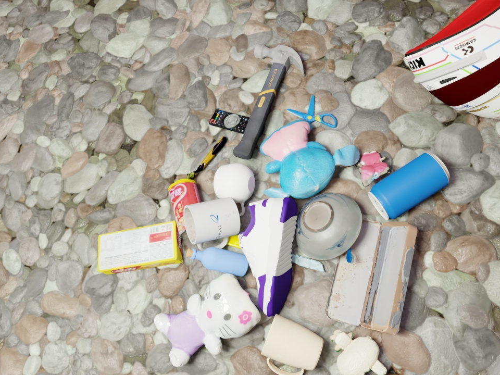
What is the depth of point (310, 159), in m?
0.991
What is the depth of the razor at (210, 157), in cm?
114.4
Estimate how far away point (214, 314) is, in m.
0.944
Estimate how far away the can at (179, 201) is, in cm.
109.4
